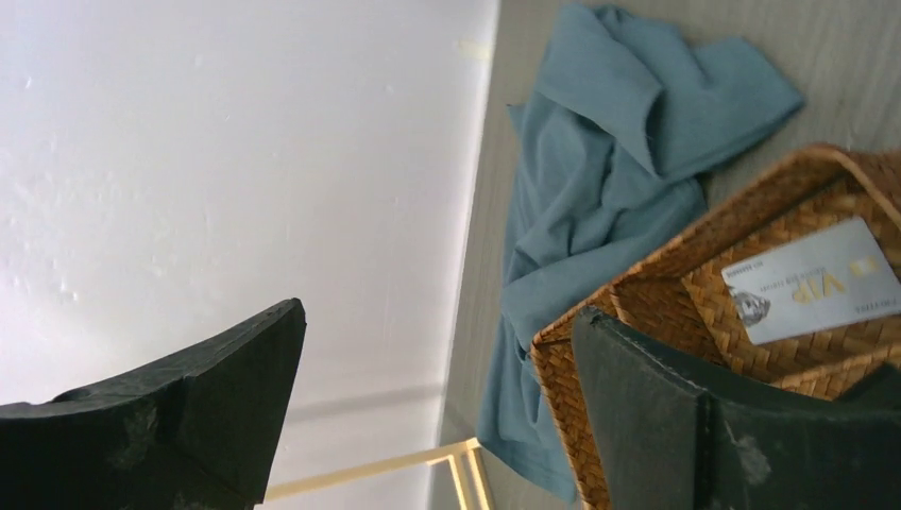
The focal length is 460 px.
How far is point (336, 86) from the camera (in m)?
0.532
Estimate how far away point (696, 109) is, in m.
0.291
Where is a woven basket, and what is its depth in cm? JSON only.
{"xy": [681, 249], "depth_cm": 27.9}
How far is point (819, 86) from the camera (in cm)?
26.6
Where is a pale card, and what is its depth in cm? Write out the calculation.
Pixel: (814, 283)
Opposite edges: (796, 241), (831, 327)
Apparent size = sqrt((831 - 796)^2 + (327 - 241)^2) = 93 px
Real size ≈ 5.3 cm
Depth = focal length * real size / apparent size = 460 * 5.3 / 93 = 26.2 cm
